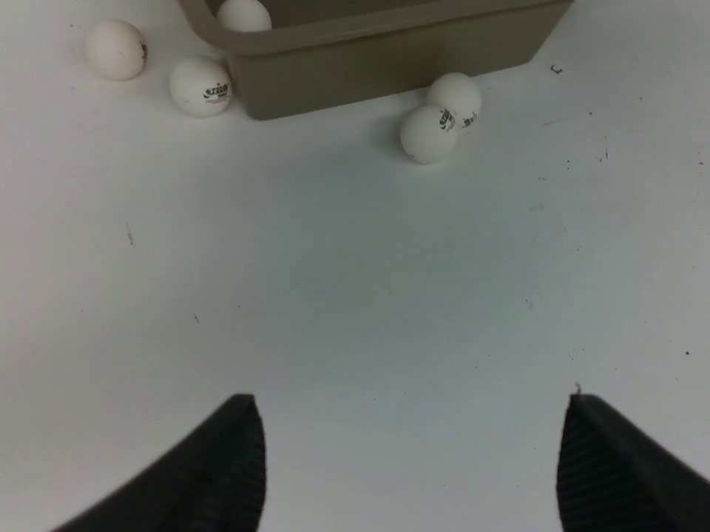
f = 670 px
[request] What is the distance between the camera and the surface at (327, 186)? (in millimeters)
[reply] 446 millimeters, roughly.
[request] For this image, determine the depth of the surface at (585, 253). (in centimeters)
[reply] I'd say 43.6 centimeters.
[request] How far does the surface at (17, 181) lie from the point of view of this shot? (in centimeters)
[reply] Maybe 42.3 centimeters.
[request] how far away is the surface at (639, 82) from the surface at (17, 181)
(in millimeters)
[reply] Roughly 472 millimeters.
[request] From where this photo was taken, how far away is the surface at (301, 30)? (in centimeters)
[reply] It's 39.5 centimeters away.
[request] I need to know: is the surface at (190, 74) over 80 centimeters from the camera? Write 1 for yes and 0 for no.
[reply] 0
